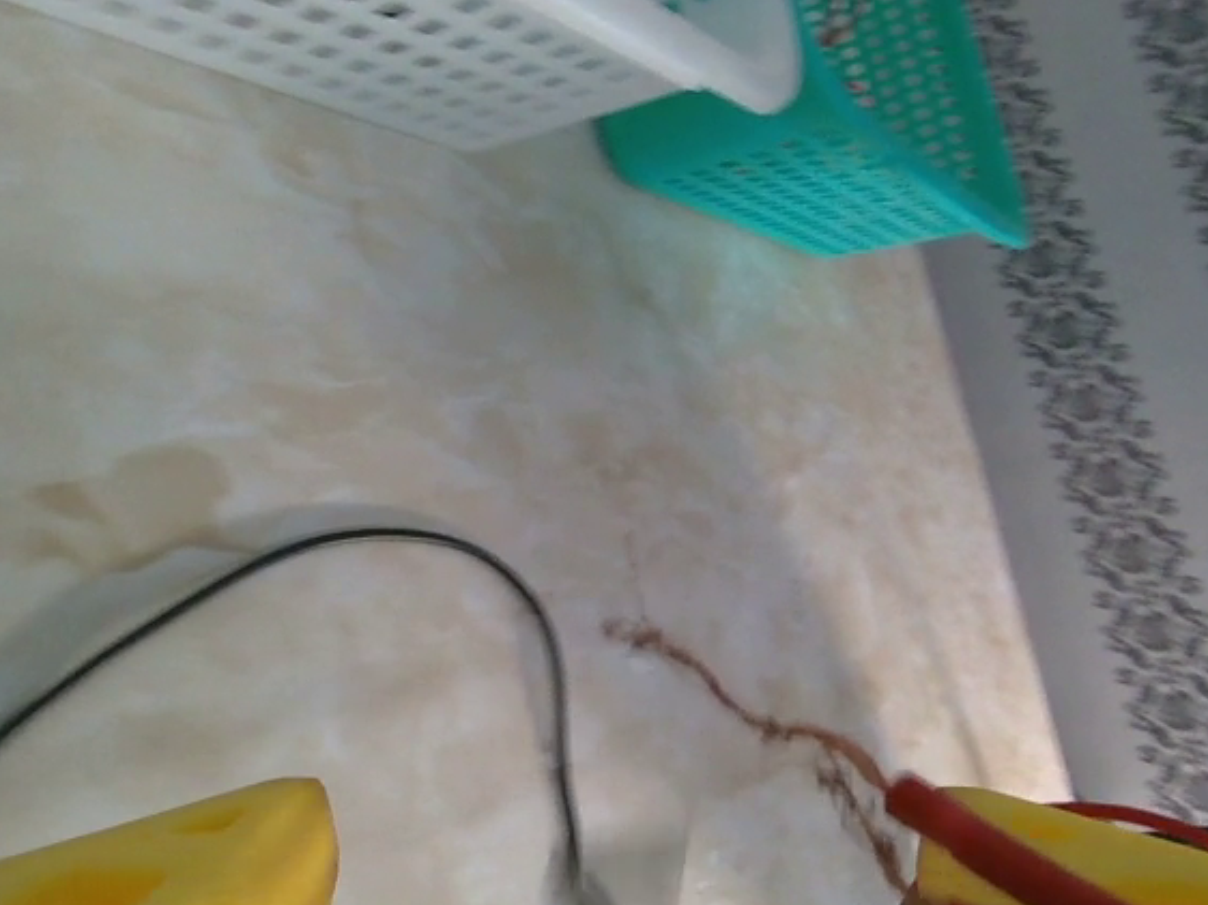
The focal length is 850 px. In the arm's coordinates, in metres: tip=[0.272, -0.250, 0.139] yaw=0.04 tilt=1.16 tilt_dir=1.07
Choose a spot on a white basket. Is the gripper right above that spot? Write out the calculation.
White basket: at (486, 84)
Spot straight below the gripper: (149, 864)
Error right in the picture ≈ 0.016 m
Error up in the picture ≈ 0.193 m
Picture right, in the arm's axes = (cos(yaw), sin(yaw)) = (cos(0.04), sin(0.04)) = (0.999, 0.040)
Picture up, in the arm's axes = (-sin(yaw), cos(yaw)) = (-0.040, 0.999)
Move = error right × picture right + error up × picture up = 0.016 × (0.999, 0.040) + 0.193 × (-0.040, 0.999) = (0.008, 0.193) m
Target = tip + move = (0.272, -0.250) + (0.008, 0.193) = (0.280, -0.057) m
Length of the move = √(0.008² + 0.193²) = 0.193 m
Lined up (within 0.02 m)? 0.193 ≥ 0.02, so no
